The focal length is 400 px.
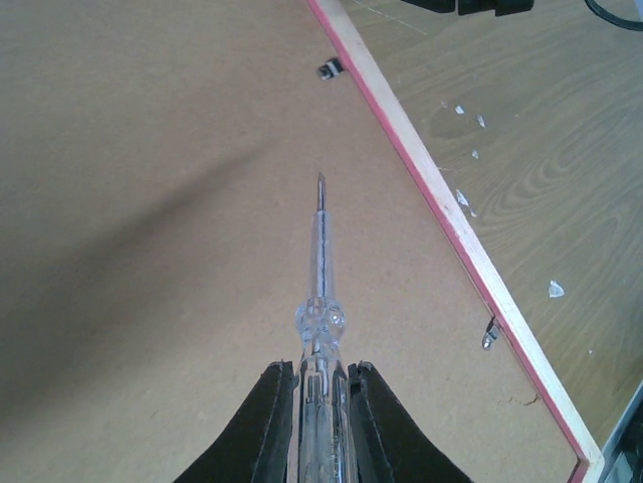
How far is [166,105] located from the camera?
17.2 centimetres

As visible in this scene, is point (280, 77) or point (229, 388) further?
point (280, 77)

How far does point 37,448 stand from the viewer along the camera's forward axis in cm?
13.6

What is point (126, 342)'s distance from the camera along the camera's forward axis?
0.153m

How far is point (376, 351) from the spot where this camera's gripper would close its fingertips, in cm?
11.8

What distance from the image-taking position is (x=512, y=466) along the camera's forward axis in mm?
244

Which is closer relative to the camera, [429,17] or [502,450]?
[502,450]

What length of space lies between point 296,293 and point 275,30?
13.6 centimetres

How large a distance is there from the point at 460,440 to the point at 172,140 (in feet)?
0.730

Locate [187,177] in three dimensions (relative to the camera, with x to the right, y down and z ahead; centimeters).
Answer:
(-5.8, -3.0, 17.2)

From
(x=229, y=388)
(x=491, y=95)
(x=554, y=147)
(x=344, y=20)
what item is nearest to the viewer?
(x=229, y=388)

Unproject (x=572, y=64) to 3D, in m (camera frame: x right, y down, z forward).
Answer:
(0.224, -0.161, 0.347)

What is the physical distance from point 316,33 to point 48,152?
0.483 ft

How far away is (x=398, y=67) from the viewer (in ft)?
0.799

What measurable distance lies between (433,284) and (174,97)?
169 mm

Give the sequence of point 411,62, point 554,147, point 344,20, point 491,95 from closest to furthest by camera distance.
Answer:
point 344,20
point 411,62
point 491,95
point 554,147

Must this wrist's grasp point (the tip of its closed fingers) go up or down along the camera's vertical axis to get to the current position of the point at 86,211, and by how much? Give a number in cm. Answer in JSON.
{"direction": "up", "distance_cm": 4.7}

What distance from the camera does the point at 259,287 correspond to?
18.1 centimetres

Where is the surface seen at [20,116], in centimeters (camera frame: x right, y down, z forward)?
(-11.2, -4.8, 14.6)

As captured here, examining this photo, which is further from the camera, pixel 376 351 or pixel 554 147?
pixel 554 147

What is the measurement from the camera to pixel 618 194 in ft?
1.167

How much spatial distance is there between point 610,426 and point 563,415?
0.218 feet

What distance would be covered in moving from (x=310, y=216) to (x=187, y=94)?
80mm

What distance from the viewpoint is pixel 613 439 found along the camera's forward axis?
0.299 meters

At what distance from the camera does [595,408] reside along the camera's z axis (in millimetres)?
294

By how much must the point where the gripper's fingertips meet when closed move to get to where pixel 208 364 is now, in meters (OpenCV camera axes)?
(-0.048, 0.016, 0.071)

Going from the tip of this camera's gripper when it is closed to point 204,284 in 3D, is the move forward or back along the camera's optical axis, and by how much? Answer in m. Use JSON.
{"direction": "forward", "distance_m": 0.075}
